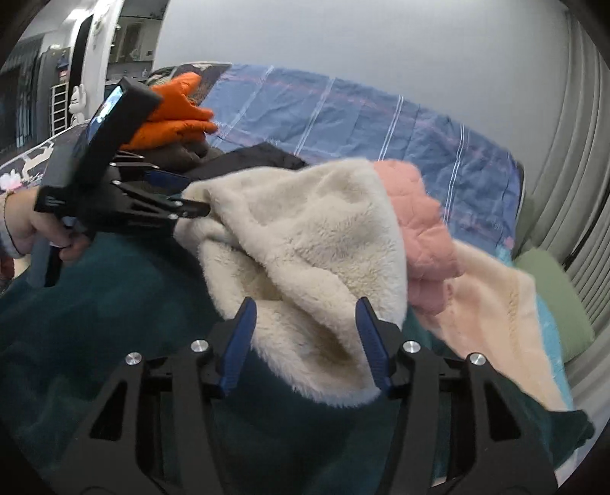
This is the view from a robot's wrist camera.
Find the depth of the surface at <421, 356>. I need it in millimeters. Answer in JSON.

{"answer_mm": 68}

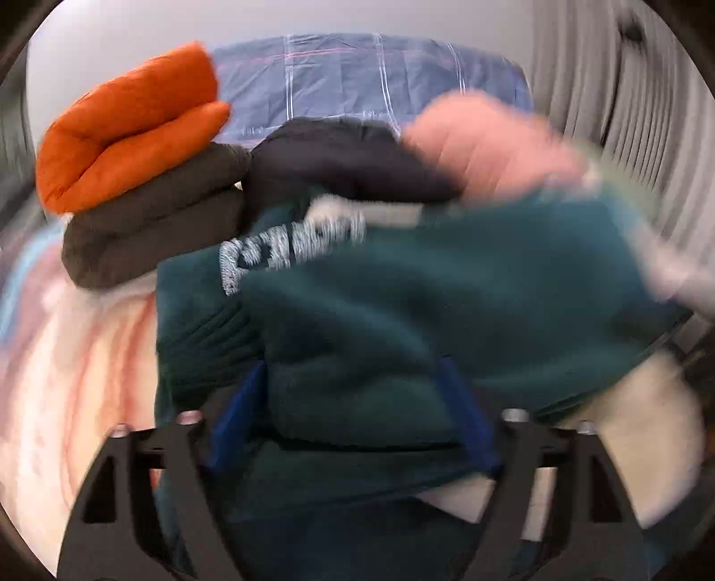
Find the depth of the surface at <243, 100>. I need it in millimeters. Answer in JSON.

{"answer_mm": 637}

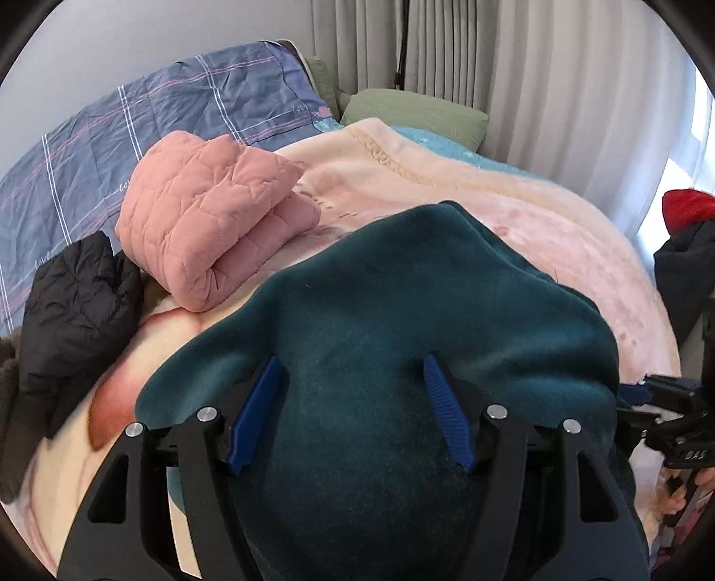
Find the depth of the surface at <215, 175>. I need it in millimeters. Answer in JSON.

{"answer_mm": 258}

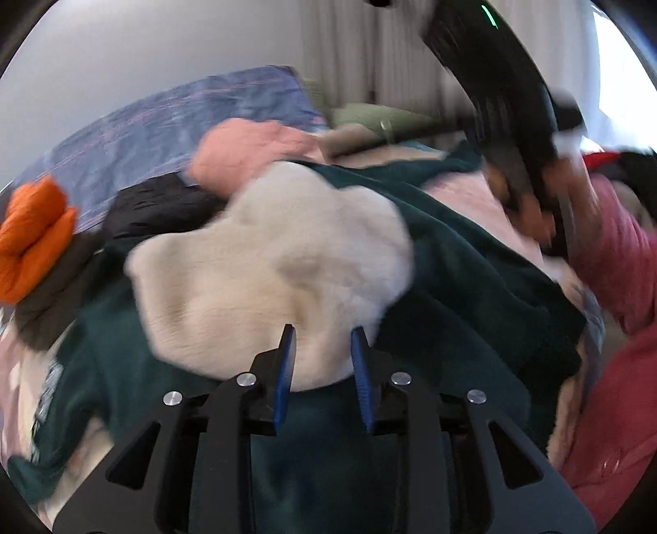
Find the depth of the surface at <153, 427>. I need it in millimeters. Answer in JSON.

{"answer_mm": 51}

